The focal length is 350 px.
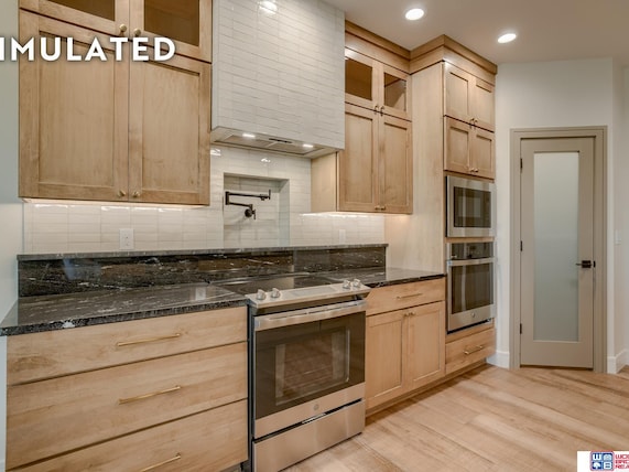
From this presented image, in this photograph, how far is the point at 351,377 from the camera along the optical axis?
208cm

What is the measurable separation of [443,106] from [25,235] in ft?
9.64

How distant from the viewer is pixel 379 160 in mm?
2809

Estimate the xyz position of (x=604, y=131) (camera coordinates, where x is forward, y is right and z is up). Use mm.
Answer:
(3157, 2569, 924)

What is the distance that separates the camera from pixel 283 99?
2198 mm

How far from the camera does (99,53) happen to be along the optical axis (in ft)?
5.40

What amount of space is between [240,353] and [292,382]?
36 cm

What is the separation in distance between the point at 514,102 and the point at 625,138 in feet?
3.76

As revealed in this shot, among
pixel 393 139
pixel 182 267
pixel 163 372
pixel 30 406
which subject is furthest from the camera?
pixel 393 139

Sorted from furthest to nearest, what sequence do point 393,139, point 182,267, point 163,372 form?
1. point 393,139
2. point 182,267
3. point 163,372

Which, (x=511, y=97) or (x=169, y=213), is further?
(x=511, y=97)

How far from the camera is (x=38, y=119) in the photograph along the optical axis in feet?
4.99

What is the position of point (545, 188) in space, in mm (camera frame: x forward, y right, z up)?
(3265, 2131, 442)

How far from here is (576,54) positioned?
10.2 ft

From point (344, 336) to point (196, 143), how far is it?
140 centimetres

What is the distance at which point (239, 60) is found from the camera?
6.60 feet

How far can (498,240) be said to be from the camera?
131 inches

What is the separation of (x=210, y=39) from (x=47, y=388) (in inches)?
74.0

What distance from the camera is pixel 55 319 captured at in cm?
128

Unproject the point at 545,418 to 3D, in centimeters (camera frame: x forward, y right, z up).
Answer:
(236, 154, -121)

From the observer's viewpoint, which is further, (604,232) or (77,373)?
(604,232)

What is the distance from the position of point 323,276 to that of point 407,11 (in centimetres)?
197

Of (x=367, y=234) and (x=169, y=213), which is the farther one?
(x=367, y=234)
